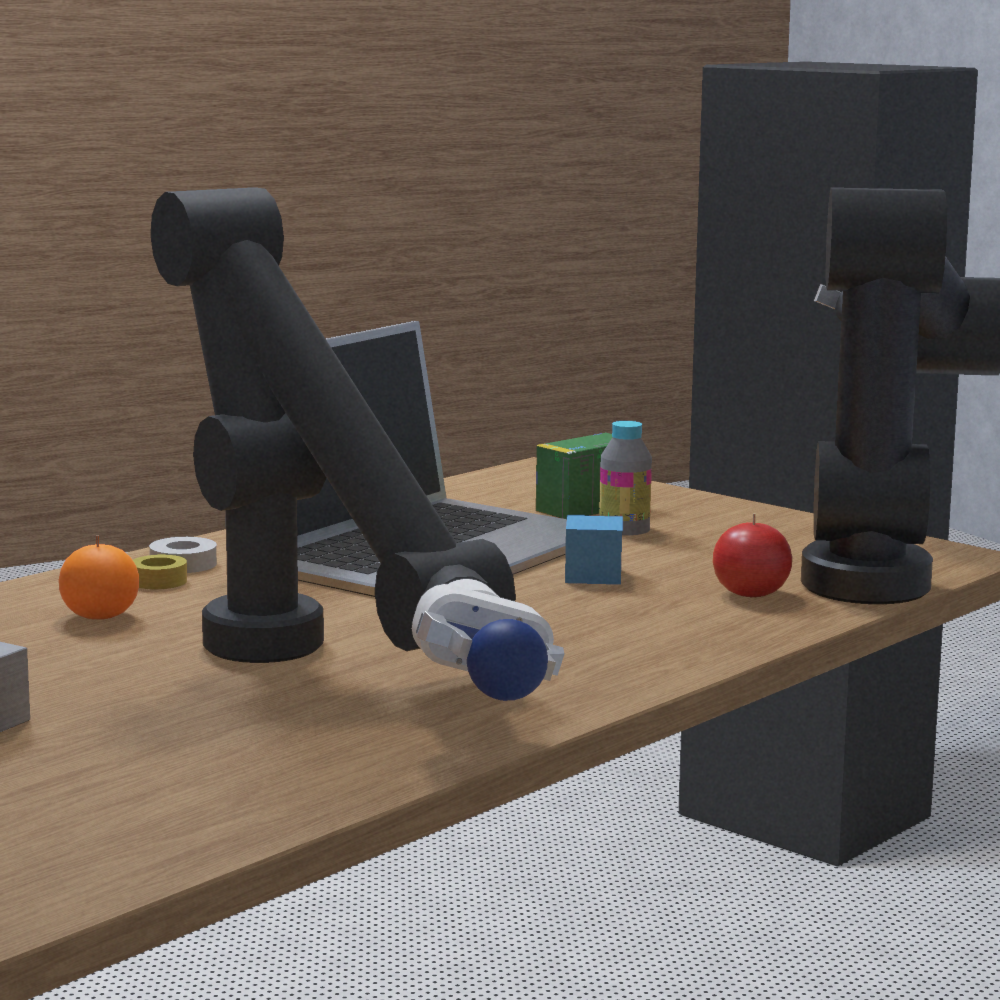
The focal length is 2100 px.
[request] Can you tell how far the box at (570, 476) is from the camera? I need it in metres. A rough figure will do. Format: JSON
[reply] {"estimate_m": 2.2}
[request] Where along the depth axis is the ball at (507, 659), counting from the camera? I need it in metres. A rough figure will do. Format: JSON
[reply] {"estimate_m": 1.4}
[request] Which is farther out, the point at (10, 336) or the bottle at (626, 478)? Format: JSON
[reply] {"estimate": "point at (10, 336)"}
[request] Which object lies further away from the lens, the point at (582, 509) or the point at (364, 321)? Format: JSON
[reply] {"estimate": "point at (364, 321)"}
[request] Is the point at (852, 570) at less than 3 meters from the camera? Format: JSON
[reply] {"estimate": true}
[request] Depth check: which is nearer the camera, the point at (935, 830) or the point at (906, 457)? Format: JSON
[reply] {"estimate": "point at (906, 457)"}
